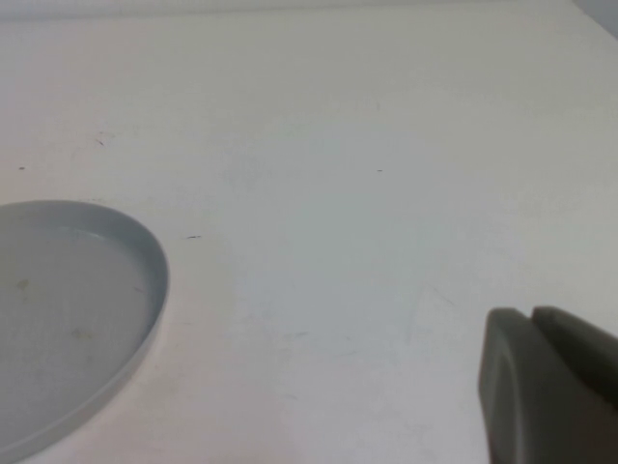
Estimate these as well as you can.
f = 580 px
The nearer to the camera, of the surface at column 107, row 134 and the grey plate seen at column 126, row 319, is the grey plate seen at column 126, row 319.
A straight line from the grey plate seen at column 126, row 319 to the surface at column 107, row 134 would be 8.6 in long.
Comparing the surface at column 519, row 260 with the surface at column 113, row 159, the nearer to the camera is the surface at column 519, row 260.
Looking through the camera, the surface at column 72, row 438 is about 10.5 in away.
